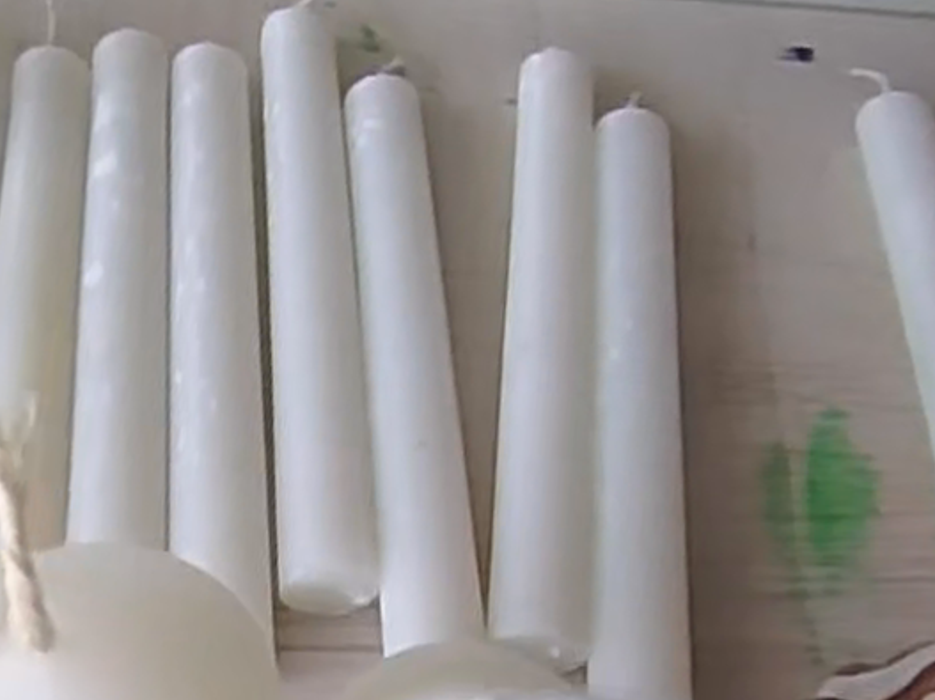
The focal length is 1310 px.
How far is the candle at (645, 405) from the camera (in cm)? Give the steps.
Edges: (642, 108), (642, 698)
Real span ~ 19.9 cm
Span in pixels = 698 - 108 = 590 px
Distance = focal length * real span / span in pixels = 1310 * 19.9 / 590 = 44.2 cm
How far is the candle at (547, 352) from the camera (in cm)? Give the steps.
Edges: (547, 46), (543, 642)
Real span ~ 20.5 cm
Span in pixels = sqrt((547 - 543)**2 + (642 - 46)**2) = 596 px
Distance = focal length * real span / span in pixels = 1310 * 20.5 / 596 = 45.1 cm
